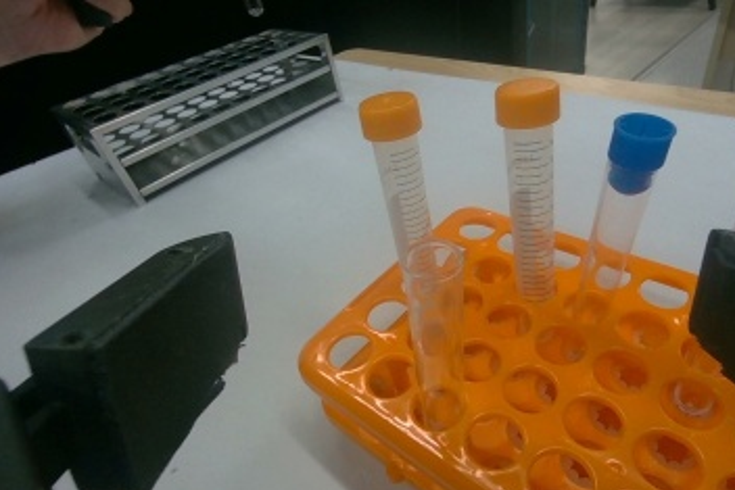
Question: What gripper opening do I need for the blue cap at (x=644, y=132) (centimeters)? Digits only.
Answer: 1.4

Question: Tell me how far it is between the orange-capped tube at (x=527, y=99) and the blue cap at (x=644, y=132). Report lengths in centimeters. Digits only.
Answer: 3.6

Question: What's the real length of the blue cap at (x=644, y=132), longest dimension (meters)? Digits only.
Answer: 0.022

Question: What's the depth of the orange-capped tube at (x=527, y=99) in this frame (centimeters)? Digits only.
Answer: 14.2

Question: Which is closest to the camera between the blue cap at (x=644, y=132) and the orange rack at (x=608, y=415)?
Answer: blue cap

